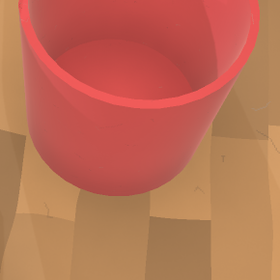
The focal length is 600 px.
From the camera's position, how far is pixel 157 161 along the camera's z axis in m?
0.226

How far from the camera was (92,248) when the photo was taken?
0.246 m

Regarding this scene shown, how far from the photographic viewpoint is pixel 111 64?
279 millimetres

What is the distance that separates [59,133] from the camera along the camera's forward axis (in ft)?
0.718
